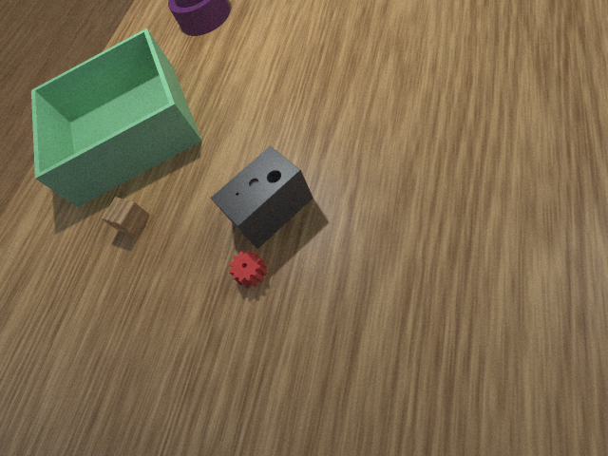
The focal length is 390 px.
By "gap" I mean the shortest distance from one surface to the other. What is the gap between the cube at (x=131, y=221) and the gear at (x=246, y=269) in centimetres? 17.3
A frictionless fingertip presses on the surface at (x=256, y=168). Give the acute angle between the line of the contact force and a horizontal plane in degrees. 90
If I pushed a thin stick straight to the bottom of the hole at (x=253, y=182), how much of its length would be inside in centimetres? 0.4
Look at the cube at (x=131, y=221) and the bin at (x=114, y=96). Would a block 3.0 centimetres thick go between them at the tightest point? yes
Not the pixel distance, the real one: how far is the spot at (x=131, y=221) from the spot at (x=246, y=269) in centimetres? 19.8
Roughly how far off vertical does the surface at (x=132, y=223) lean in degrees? 0
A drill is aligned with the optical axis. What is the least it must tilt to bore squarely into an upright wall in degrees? 59
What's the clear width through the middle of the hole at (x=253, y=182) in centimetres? 1.2
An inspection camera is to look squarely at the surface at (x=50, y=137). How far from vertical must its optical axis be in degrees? 90
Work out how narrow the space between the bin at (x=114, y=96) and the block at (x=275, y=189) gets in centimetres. 15.8
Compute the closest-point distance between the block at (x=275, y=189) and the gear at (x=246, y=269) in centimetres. 1.1
